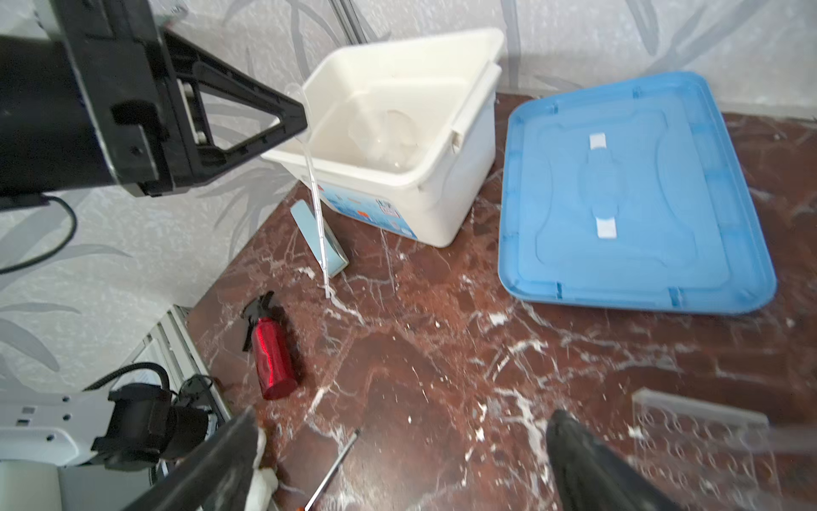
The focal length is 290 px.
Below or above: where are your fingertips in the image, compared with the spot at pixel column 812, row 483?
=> above
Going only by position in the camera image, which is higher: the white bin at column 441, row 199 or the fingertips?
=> the white bin at column 441, row 199
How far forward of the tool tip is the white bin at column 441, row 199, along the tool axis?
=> 28.4 centimetres
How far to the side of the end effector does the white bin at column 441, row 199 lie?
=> right by 5.8 centimetres
